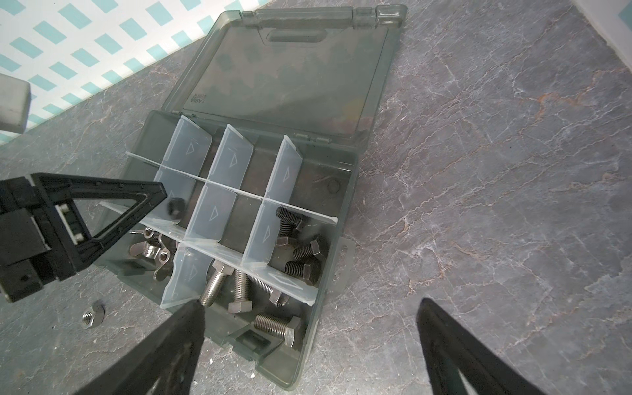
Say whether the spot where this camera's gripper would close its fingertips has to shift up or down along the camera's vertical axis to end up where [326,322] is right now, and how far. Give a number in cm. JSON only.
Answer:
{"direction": "down", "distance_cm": 7.4}

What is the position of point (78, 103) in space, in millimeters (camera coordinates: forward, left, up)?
(461, 484, 166)

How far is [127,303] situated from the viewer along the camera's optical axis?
29.6cm

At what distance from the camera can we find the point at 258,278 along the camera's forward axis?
0.626 feet

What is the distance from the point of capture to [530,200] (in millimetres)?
199

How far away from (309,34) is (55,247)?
13.57 inches

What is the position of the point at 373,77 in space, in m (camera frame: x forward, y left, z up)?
(0.264, -0.075, 0.125)

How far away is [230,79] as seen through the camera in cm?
34.2

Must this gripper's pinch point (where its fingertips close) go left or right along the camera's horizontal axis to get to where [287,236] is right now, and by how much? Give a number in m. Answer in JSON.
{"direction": "left", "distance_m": 0.023}

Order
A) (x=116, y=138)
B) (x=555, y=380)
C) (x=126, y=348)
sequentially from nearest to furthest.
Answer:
(x=555, y=380) < (x=126, y=348) < (x=116, y=138)

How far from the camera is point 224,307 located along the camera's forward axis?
0.25 meters

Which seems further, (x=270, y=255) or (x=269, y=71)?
(x=269, y=71)

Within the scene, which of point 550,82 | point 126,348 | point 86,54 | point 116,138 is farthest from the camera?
point 86,54

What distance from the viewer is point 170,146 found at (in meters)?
0.27

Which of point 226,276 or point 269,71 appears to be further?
point 269,71

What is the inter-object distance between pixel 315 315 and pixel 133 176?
0.30m

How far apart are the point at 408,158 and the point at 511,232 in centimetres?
10.8

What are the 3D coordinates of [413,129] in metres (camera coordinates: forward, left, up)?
(0.246, -0.115, 0.062)

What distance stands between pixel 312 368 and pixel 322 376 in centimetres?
1.1

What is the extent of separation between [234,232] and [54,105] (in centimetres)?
58.2

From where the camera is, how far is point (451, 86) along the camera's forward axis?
0.808 feet

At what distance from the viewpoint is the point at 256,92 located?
323 millimetres

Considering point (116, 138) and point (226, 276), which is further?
point (116, 138)

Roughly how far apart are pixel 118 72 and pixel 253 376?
588 mm

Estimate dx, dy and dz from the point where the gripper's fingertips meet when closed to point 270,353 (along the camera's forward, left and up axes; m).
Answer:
(0.105, 0.035, -0.089)

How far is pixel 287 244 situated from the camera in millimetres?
230

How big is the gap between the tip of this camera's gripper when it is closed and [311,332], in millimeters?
103
